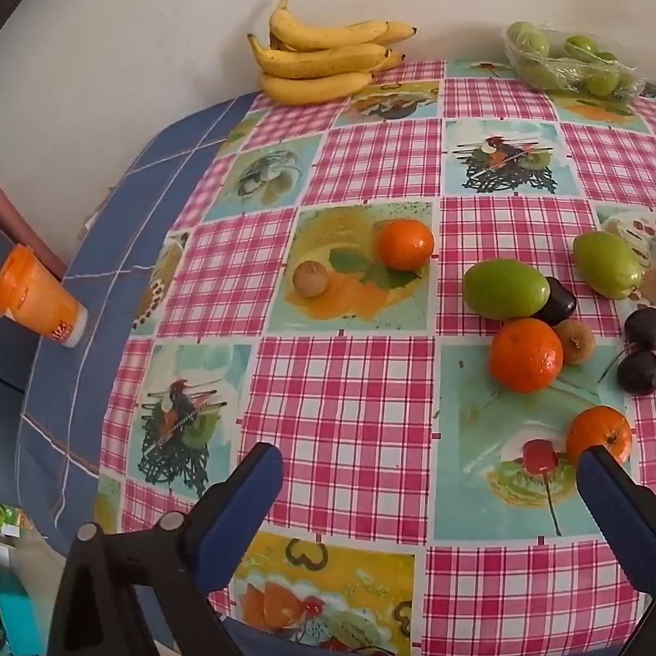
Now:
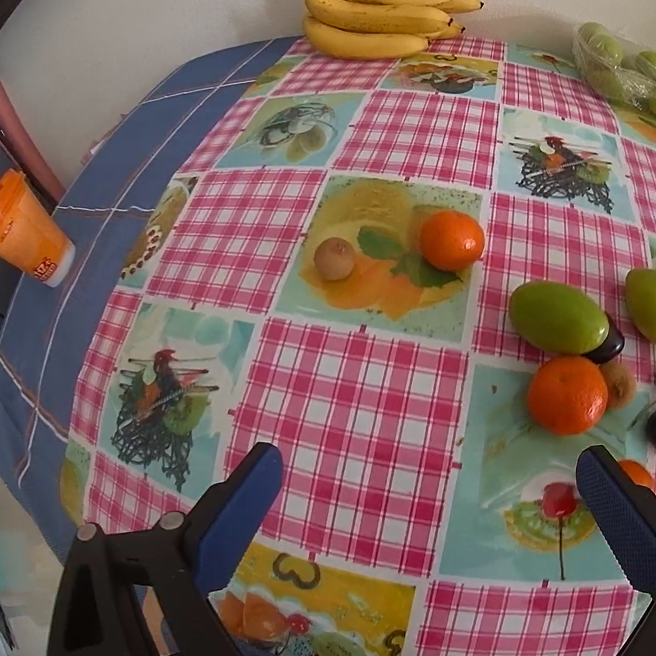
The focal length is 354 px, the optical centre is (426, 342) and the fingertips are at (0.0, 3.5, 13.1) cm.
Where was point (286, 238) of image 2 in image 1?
[269, 270]
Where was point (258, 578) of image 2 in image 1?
[274, 566]
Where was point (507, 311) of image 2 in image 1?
[464, 295]
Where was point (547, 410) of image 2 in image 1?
[506, 371]
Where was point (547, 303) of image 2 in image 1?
[491, 279]
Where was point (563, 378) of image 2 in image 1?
[514, 339]
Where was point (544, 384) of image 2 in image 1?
[499, 348]
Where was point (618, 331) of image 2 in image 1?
[569, 293]
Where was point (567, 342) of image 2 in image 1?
[513, 307]
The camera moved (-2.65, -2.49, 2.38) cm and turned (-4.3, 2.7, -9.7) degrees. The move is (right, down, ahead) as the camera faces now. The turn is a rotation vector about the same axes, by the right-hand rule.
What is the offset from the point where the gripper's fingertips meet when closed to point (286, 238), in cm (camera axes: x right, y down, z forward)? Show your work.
Same point in image 1: (269, 270)
Lens distortion: significant, but it mostly cancels in the depth
Corrected for the turn = (269, 270) rotated by (4.3, -2.7, 9.7) degrees = (262, 212)
Shift in y = 212 - 238 = -26 px
Pixels from centre = 212 - 342 = -130 px
Depth = (focal length * move down - pixels from centre * move ahead) / shift = (354 * (-2.49) - (-130) * 2.38) / (-26) = (-881.46 - (-309.4)) / (-26) = -572.06 / (-26) = 22.0 cm
Right of the camera ~ -9.6 cm
Down from the camera ~ -7.1 cm
Offset = (right, down, depth) - fingertips = (-9.6, -7.1, 22.0) - (0.0, 3.5, 13.1) = (-9.6, -10.6, 8.9) cm
Between the fingers? no
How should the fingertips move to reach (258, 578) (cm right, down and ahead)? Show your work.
Same point in image 1: (274, 566)
Lens distortion: too large to triangulate
Estimated depth ~ 14.3 cm
Right of the camera ~ -9.0 cm
Down from the camera ~ 12.7 cm
Offset = (right, down, depth) - fingertips = (-9.0, 12.7, 14.3) - (0.0, 3.5, 13.1) = (-9.0, 9.2, 1.2) cm
Between the fingers? no
